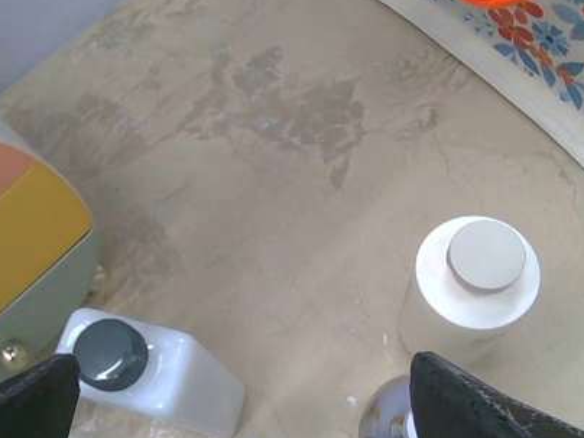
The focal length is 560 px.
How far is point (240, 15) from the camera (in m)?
0.579
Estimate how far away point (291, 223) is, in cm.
48.8
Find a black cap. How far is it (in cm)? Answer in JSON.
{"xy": [110, 349], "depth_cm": 27.7}
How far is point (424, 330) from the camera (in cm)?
35.7
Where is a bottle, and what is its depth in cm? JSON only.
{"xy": [152, 370], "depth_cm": 28.6}
